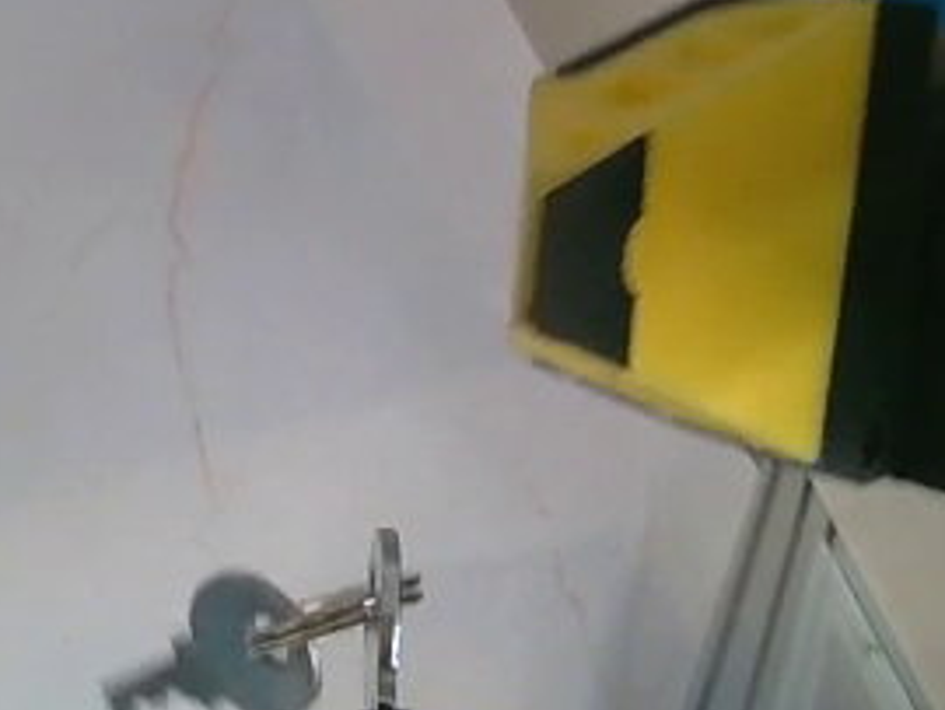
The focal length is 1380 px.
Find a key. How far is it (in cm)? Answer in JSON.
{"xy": [211, 666], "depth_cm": 37.0}
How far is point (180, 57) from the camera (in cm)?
43.5
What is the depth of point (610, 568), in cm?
55.2
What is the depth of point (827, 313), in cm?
16.5
